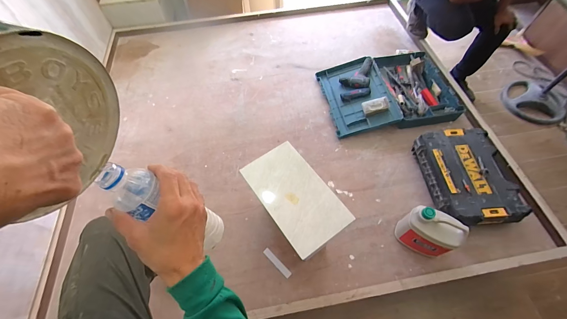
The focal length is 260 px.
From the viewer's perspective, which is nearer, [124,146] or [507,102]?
[124,146]

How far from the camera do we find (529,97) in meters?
1.631

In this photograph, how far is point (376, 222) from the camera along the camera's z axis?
1056 mm

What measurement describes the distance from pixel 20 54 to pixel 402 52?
5.773ft

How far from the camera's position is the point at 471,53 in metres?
1.585

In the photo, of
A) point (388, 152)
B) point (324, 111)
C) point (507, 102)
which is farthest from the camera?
point (507, 102)

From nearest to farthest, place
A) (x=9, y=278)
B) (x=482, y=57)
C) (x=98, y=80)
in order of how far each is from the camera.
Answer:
1. (x=98, y=80)
2. (x=9, y=278)
3. (x=482, y=57)

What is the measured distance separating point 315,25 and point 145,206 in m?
1.826

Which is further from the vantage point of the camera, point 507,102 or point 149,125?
point 507,102

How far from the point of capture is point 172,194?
29.6cm

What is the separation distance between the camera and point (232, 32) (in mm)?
1765

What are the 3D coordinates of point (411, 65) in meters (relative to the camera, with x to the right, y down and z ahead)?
(0.720, -0.528, 1.434)

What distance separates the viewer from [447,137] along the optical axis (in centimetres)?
112.7

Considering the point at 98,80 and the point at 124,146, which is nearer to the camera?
the point at 98,80

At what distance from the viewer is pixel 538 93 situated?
162.7 centimetres

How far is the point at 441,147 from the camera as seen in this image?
1098mm

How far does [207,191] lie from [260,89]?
0.670 metres

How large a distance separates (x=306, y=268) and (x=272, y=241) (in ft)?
0.551

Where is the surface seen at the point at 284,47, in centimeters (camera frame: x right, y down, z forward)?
(0.6, -73.8, 168.3)

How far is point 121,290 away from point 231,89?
1.173 meters

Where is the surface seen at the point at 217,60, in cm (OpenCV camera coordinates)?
(-41.3, -62.5, 160.5)

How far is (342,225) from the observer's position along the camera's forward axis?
0.732m

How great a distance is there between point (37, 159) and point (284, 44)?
1736 millimetres
